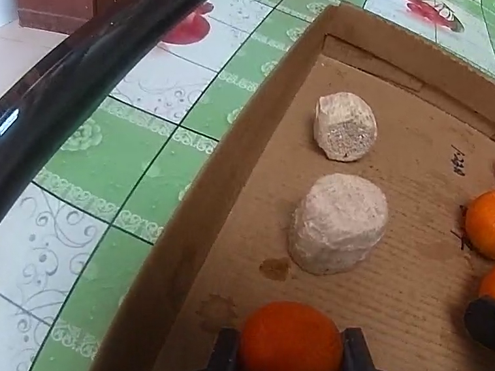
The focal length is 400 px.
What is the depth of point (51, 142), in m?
0.148
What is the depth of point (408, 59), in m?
0.215
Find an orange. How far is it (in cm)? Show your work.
Location: (292, 352)
Endpoints: (241, 354), (342, 354)
Apparent size = 342 - 241 = 101 px
Actual size ≈ 2.7 cm
Distance = focal length × actual size / apparent size = 400 × 2.7 / 101 = 10.7 cm
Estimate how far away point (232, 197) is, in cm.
15.5
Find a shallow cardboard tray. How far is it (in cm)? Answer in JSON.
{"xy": [426, 62], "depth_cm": 21.3}
